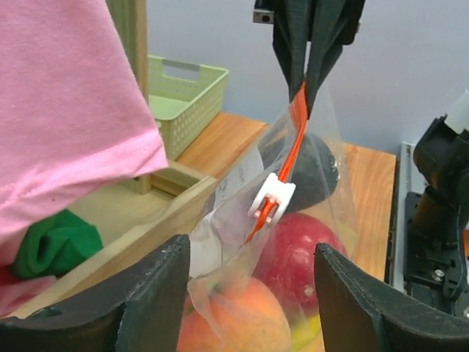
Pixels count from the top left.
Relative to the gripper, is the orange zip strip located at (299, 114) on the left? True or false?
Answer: false
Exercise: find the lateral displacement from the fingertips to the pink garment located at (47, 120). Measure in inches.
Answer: 3.4 in to the left
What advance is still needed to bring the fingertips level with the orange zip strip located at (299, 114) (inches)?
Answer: 3.2 in
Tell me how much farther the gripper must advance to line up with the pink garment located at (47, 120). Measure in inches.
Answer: 1.7 in
